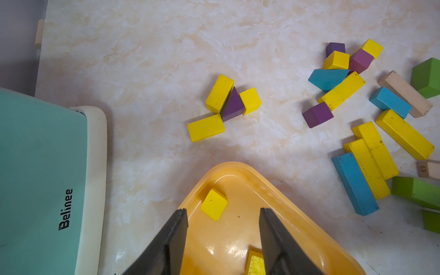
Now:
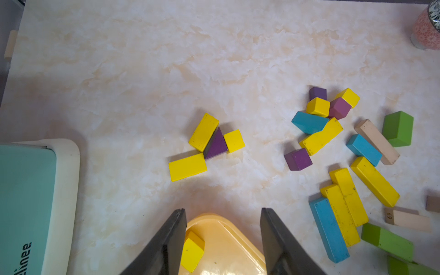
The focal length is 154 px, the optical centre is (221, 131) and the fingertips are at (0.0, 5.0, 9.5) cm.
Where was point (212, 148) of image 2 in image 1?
[229, 107]
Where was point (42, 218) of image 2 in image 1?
[79, 170]
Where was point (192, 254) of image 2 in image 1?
[216, 204]
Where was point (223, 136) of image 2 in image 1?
[239, 95]
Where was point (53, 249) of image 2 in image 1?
[90, 199]
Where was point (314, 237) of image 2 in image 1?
[340, 192]
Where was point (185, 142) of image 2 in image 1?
[202, 106]
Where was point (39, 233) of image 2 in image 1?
[77, 182]
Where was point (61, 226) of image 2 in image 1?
[95, 180]
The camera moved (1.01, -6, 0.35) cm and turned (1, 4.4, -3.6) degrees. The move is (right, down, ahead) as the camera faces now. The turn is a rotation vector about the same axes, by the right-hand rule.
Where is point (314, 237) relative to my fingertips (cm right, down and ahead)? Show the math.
Same point in image 1: (340, 192)
Lens distortion: small, but non-square pixels can throw off triangulation
Depth ≈ 26.9 cm
Right of the camera ≈ 16.3 cm
Down from the camera ≈ 17.4 cm
From the fingertips = (right, down, depth) - fingertips = (16.3, 17.4, 26.9) - (0.0, 5.0, 9.5) = (16.3, 12.4, 17.4) cm
Between the fingers? no
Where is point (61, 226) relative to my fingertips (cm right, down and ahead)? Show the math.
Same point in image 1: (95, 180)
Lens distortion: small
With the camera's turn undone = (95, 180) rotated by (-1, -4.4, 3.6) degrees = (70, 178)
Disparity in y = 178 - 226 = -48 px
Pixels from centre = 178 - 131 = 47 px
Depth = (focal length * move down - pixels from centre * move ahead) / disparity = (154 * (-6) - 47 * 0.35) / (-48) = (-924 - 16.45) / (-48) = -940.45 / (-48) = 19.6 cm
Right of the camera ≈ -20.5 cm
Down from the camera ≈ 11.3 cm
From the fingertips = (right, down, depth) - fingertips = (-20.5, 11.3, 19.6) - (0.0, 5.0, 9.5) = (-20.5, 6.3, 10.1) cm
Between the fingers? no
